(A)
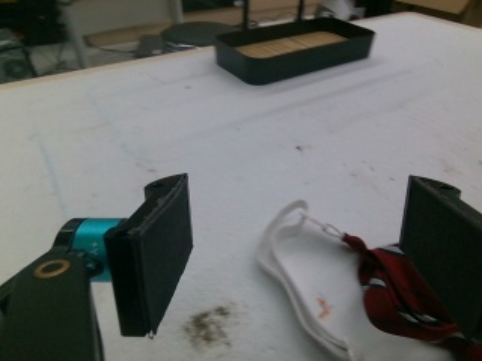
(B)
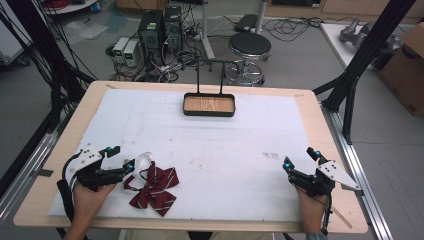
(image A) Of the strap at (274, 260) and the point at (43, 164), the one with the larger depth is the point at (43, 164).
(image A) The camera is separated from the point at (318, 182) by 230 millimeters.
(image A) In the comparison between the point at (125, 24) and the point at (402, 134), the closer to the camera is the point at (402, 134).
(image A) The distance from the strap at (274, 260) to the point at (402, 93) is 264 millimeters.
